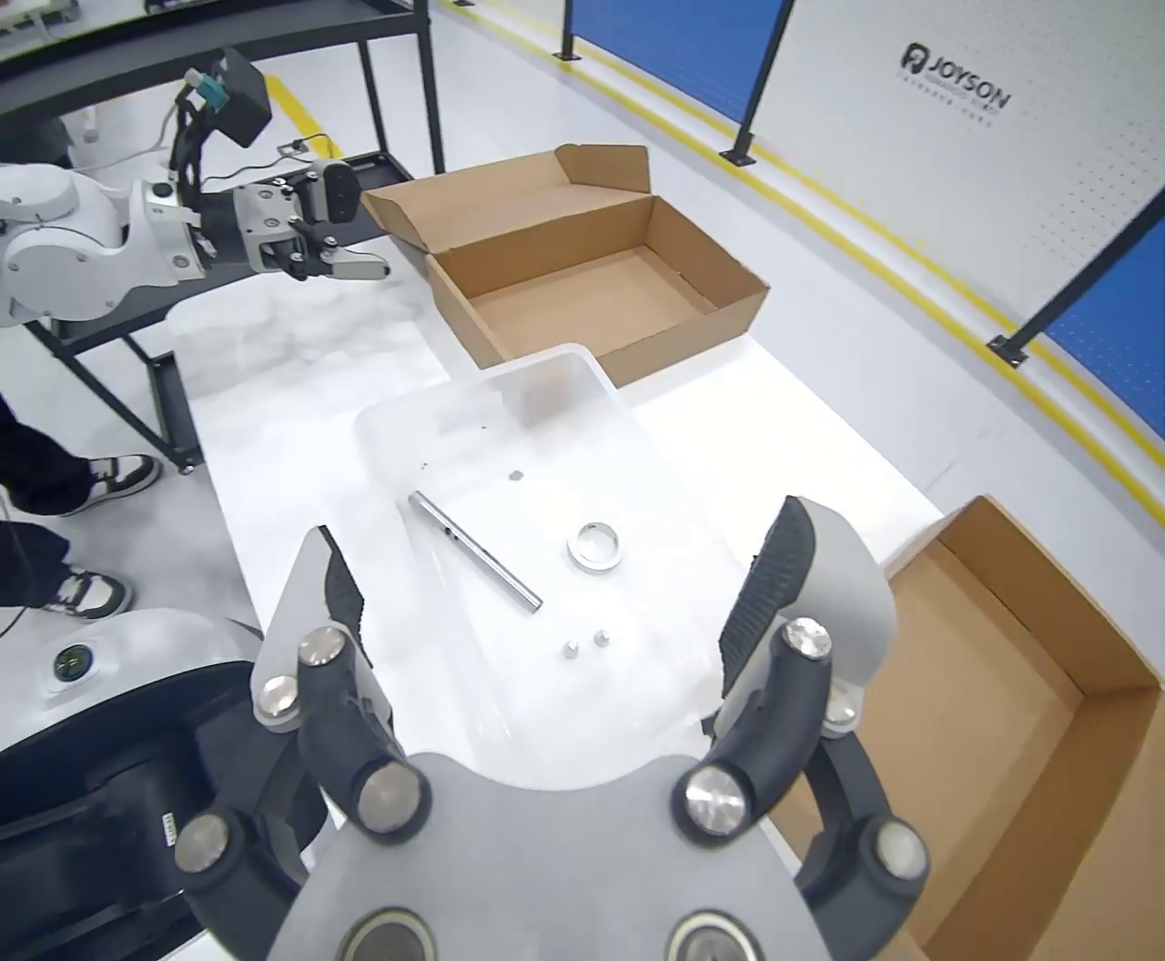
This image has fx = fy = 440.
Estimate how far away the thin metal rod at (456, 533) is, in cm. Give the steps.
Physical size: about 14.8 cm
Edges: (411, 494), (539, 607)
Size in pixels = sqrt((539 - 411)^2 + (607 - 494)^2) = 171 px
Distance = focal length * physical size / size in pixels = 440 * 14.8 / 171 = 38.1 cm
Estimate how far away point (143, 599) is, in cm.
98.1
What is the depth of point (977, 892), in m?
0.268
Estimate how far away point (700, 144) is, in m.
1.981
